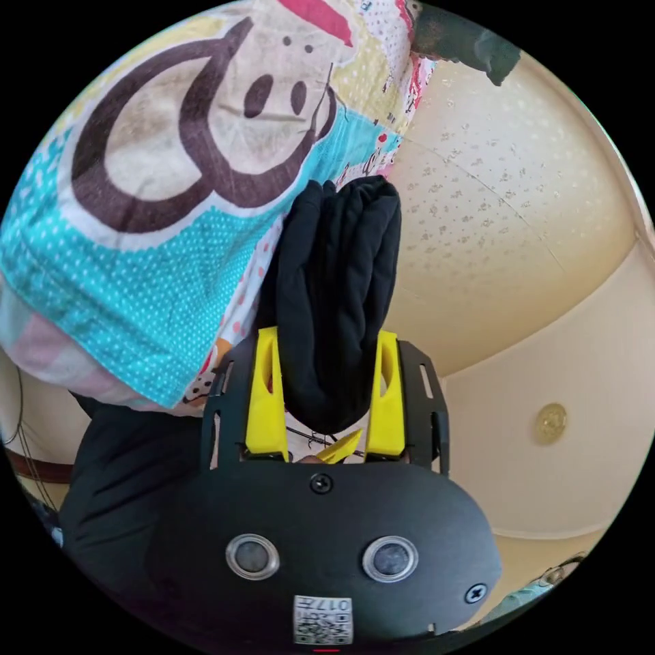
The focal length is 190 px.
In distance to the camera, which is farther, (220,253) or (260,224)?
(260,224)

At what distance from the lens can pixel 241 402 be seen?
0.07 meters

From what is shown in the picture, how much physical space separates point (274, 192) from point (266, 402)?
4.37 inches

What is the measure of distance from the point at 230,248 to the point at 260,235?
0.04m

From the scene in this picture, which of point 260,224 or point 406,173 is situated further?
point 406,173

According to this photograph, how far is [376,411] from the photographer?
7.3cm

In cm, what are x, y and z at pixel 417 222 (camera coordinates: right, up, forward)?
(60.7, 77.5, 110.2)

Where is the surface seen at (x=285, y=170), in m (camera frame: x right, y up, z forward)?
(-0.027, 0.101, 0.090)

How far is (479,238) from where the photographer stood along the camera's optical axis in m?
1.01

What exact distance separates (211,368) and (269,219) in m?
0.10

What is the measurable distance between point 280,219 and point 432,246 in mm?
1451

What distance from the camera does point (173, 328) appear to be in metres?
0.06

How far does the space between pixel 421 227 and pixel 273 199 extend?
1.40 metres

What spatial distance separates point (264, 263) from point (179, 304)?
76mm

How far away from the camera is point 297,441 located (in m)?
1.62

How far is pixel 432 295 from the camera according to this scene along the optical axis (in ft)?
5.00

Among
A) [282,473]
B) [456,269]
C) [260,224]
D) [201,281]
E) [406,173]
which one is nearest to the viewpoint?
[282,473]

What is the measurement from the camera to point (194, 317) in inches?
2.91

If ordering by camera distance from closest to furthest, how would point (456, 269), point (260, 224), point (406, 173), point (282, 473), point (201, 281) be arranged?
point (282, 473), point (201, 281), point (260, 224), point (406, 173), point (456, 269)

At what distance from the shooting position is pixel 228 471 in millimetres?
46

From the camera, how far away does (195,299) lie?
0.228 ft

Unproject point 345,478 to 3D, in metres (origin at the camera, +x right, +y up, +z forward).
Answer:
(0.005, -0.042, 0.047)

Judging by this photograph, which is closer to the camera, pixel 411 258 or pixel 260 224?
pixel 260 224
